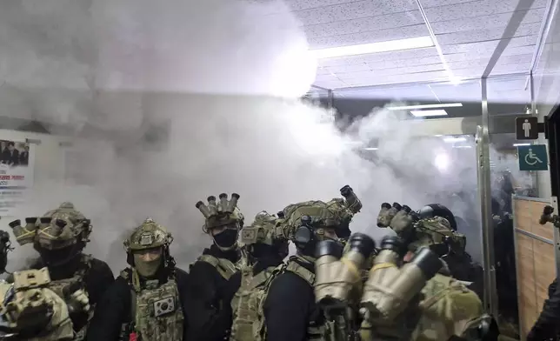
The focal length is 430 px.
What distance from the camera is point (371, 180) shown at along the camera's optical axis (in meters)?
2.04

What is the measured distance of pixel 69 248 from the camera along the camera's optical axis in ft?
6.13

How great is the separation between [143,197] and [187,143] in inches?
13.9

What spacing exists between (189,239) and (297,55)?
1.06 meters

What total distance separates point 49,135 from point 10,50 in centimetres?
40

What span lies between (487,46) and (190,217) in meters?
1.73

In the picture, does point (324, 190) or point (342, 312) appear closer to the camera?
point (342, 312)

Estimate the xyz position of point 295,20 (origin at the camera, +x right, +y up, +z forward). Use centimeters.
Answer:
(7, 69, 198)

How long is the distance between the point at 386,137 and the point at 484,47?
0.68 m

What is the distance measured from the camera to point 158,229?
200 cm

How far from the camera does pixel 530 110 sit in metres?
2.13

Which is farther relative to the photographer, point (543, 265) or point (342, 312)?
point (543, 265)

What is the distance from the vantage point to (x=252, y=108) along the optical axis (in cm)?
216

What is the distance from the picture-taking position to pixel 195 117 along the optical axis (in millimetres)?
2225

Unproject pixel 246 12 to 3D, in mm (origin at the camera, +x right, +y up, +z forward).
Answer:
(-155, 732, 2012)

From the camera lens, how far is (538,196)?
79.6 inches

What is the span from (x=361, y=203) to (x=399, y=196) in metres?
0.22

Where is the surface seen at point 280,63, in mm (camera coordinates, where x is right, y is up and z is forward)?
(2, 514, 2094)

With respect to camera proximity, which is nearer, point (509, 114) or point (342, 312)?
point (342, 312)

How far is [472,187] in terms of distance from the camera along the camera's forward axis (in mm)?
2248

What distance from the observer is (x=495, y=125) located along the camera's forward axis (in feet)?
7.34
